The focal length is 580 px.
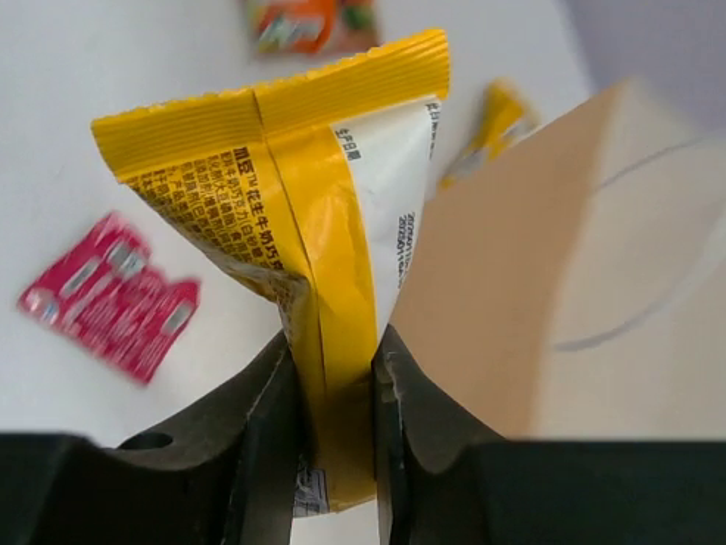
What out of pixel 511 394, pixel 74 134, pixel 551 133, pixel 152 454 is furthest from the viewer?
pixel 74 134

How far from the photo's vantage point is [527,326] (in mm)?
239

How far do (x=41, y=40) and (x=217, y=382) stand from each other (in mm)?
289

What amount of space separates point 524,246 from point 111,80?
0.349 m

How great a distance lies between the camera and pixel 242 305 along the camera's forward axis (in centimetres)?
45.0

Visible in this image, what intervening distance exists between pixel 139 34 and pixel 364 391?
0.442m

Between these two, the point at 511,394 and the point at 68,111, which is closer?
the point at 511,394

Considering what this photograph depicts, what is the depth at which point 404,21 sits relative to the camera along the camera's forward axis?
551 mm

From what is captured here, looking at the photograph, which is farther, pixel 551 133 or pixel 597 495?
pixel 551 133

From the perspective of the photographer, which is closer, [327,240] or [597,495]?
[597,495]

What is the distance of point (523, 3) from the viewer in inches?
24.02

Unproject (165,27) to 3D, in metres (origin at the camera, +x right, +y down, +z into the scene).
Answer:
(-0.161, -0.200, 0.467)

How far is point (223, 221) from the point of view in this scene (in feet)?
0.339

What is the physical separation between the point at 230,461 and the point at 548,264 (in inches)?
7.88

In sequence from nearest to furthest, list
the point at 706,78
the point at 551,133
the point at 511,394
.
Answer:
the point at 511,394, the point at 551,133, the point at 706,78

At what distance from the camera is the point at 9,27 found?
0.425m

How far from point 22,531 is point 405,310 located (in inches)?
14.40

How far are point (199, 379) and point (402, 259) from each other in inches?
13.82

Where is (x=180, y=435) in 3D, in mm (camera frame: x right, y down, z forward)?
(-24, 22, 77)

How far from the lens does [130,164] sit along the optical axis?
100 mm

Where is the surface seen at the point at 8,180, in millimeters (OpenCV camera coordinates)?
(-252, -65, 407)

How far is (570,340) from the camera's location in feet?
0.761

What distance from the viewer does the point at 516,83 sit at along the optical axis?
0.587 meters
